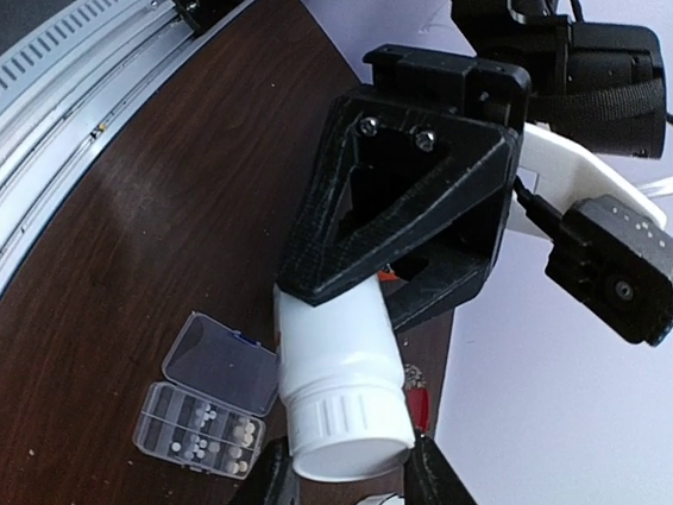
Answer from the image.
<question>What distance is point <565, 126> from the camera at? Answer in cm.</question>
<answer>16.8 centimetres, roughly.</answer>
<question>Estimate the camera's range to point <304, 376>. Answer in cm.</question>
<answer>Somewhere near 8.9 centimetres.</answer>
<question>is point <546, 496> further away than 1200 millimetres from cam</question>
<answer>No.</answer>
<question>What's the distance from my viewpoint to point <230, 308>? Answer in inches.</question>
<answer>15.5 inches from the camera.</answer>
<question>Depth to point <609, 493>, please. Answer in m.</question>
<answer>Approximately 0.473 metres.</answer>
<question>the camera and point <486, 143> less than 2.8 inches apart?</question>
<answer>No.</answer>
